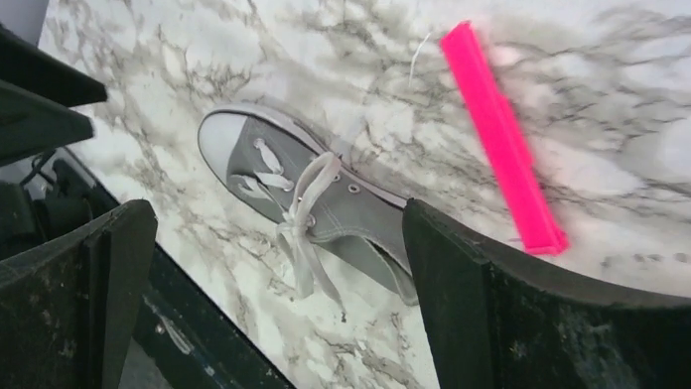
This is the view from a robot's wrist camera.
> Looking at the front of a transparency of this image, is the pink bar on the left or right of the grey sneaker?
right
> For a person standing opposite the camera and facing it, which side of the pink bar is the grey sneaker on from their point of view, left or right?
right
